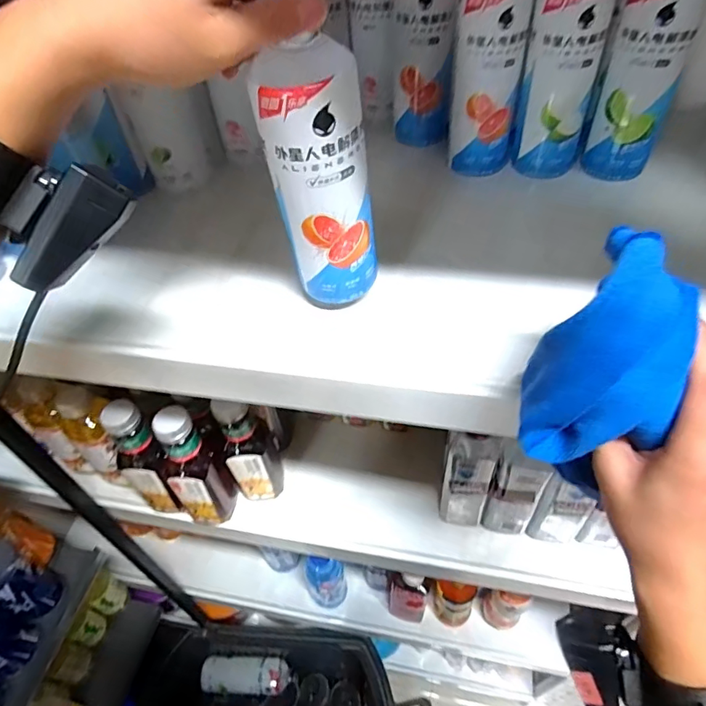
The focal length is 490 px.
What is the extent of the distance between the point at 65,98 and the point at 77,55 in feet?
0.07

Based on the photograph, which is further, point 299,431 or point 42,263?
point 299,431

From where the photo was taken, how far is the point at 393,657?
3.977 ft

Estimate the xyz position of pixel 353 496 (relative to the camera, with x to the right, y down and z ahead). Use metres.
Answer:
(0.001, 0.207, 0.698)

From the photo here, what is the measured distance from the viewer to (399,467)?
711mm

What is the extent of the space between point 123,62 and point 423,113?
0.43 m

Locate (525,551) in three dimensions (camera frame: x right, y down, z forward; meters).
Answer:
(0.217, 0.250, 0.612)

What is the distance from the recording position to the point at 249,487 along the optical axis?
647 mm

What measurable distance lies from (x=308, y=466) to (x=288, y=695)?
0.69m

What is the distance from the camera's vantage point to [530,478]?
0.52 m

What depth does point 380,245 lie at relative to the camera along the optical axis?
1.514 feet

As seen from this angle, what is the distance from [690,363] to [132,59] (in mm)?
297

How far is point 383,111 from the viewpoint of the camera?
0.64 meters

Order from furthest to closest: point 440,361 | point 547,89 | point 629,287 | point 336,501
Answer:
point 336,501
point 547,89
point 440,361
point 629,287

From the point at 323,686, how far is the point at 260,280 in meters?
1.02

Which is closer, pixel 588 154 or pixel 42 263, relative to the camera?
pixel 42 263

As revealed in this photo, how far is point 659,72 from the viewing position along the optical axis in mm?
446

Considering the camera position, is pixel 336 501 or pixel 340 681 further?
pixel 340 681

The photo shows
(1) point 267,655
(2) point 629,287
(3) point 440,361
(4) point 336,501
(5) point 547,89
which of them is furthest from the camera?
(1) point 267,655

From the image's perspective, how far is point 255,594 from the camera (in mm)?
994

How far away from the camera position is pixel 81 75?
0.21 metres

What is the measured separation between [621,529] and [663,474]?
0.04m

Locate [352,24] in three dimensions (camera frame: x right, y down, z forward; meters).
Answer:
(0.000, -0.395, 0.585)
